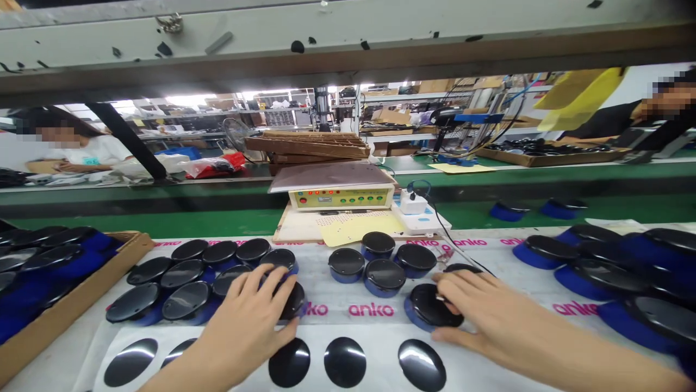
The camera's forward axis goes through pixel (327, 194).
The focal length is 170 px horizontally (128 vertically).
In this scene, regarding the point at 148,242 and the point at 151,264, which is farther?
the point at 148,242

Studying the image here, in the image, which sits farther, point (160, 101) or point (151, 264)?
point (160, 101)

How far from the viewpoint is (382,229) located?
15.30 inches

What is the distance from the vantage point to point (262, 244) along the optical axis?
32.4 cm

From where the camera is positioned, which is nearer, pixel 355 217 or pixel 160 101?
pixel 355 217

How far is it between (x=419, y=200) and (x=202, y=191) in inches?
38.62

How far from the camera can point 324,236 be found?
0.376 m

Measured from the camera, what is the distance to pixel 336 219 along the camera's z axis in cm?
43.2

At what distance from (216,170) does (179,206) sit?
358 millimetres

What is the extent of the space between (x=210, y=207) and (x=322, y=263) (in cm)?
88.3

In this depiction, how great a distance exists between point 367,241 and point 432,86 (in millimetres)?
2147

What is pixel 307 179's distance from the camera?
46.3 centimetres

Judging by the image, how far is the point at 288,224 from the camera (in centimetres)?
42.4

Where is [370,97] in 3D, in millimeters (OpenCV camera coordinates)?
(409, -1214, 1601)

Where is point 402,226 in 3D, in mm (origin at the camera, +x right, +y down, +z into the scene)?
(173, 96, 391)

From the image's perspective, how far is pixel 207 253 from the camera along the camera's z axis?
1.050ft

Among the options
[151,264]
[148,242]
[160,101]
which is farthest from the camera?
[160,101]

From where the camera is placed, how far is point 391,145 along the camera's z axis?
2520 mm

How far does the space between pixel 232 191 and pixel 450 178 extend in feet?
3.407

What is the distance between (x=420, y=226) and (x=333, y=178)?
25.2cm

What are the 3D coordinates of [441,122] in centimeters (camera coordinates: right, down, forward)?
(75.4, -62.7, 111.2)

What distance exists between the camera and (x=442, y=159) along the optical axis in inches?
34.46

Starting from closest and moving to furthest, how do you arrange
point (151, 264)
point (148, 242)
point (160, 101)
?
point (151, 264) → point (148, 242) → point (160, 101)
